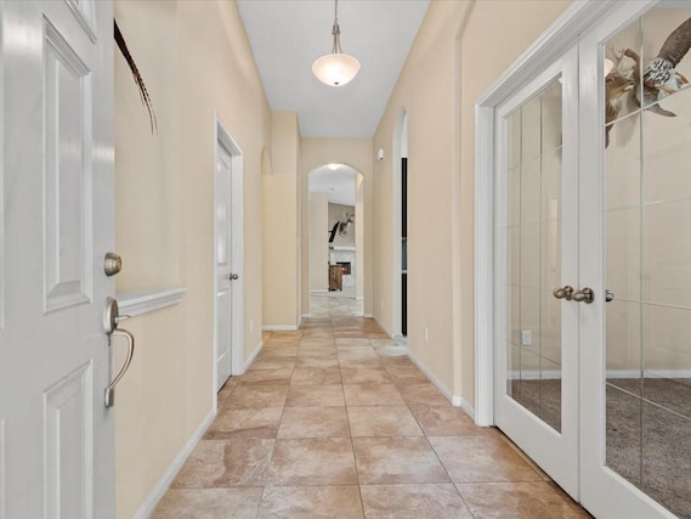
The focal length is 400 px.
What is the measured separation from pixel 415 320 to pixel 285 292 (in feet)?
7.69

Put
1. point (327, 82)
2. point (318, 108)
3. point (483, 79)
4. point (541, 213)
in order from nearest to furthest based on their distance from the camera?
point (541, 213)
point (483, 79)
point (327, 82)
point (318, 108)

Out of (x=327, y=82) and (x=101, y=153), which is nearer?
(x=101, y=153)

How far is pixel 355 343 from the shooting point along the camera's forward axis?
4898 mm

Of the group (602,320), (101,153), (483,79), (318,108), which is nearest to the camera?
(101,153)

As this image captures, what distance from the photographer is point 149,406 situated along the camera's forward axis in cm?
162

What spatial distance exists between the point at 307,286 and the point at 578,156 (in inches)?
223

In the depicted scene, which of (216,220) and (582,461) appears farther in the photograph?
(216,220)

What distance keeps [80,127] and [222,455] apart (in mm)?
1842

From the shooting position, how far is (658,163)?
53.4 inches

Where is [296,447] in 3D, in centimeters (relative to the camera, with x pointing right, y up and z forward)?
(-27, -102, 218)

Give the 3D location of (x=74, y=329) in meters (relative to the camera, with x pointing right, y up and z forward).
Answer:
(-0.51, -0.13, 0.74)

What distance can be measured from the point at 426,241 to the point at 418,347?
1.02 m

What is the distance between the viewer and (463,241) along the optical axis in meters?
2.72

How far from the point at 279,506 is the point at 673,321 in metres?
1.60

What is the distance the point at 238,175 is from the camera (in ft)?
11.6

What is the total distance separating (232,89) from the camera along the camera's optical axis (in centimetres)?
311

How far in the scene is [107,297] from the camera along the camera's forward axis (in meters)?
0.89

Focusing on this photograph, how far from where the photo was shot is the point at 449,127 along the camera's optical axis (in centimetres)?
290

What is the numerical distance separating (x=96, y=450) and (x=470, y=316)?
219 centimetres

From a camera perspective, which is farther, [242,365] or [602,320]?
[242,365]

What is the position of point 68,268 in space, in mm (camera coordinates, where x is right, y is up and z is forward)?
(-518, -16, 734)

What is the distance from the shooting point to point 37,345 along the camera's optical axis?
24.3 inches
